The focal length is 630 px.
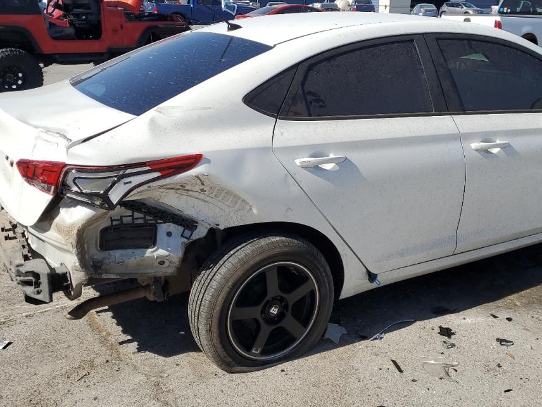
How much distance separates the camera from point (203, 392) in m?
3.02

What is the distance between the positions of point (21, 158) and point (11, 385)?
1081 mm

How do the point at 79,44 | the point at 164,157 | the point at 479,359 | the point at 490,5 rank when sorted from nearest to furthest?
1. the point at 164,157
2. the point at 479,359
3. the point at 79,44
4. the point at 490,5

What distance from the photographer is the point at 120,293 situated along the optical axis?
3.09 m

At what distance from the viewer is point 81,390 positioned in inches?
120

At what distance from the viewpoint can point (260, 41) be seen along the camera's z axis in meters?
3.26

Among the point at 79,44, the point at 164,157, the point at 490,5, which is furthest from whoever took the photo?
the point at 490,5

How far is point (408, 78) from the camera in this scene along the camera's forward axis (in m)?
3.33

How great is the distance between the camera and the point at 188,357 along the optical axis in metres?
3.29

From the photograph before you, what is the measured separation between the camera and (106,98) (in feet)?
10.5

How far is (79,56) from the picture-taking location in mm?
11380

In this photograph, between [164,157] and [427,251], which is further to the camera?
[427,251]

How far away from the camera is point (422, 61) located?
11.1 feet

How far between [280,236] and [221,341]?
0.56 metres

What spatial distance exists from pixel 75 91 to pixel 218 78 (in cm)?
98

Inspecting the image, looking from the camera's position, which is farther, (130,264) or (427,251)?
(427,251)

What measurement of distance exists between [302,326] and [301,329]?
17 mm

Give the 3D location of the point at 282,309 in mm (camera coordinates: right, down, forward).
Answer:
(60, 521, 3133)

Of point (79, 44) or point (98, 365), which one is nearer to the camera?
point (98, 365)

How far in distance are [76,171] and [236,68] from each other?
900 millimetres

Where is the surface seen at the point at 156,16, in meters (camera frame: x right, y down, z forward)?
(-2.27, -3.73, 12.69)

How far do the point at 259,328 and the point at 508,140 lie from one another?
1.77m

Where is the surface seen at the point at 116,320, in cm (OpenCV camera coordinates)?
(-87, 66, 368)
